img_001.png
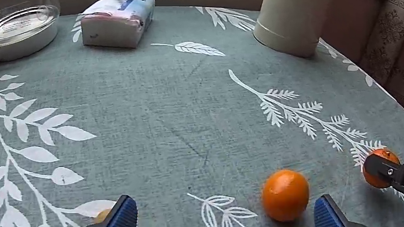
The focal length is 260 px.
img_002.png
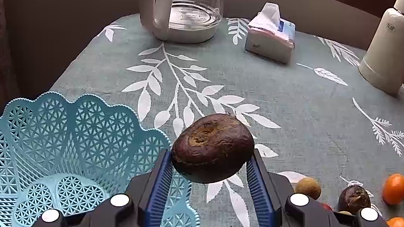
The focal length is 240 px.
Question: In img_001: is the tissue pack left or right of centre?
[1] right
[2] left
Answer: [2]

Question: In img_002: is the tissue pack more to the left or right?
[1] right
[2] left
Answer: [1]

